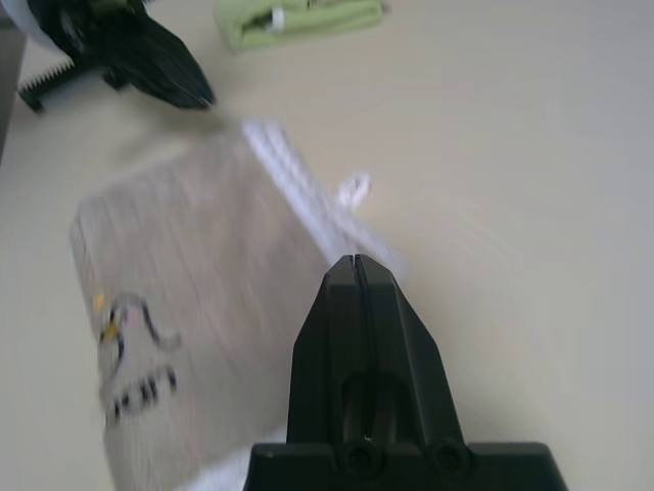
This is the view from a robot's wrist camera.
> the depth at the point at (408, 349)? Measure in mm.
I'd estimate 85 millimeters.
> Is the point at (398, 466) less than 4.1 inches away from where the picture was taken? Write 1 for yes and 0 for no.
1
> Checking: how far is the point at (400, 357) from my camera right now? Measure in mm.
Somewhere near 83 millimeters.
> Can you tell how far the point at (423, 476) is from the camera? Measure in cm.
That's 6.3 centimeters.
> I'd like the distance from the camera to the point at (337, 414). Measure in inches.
Somewhere near 2.9 inches.
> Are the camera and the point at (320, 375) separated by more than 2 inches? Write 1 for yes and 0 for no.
1
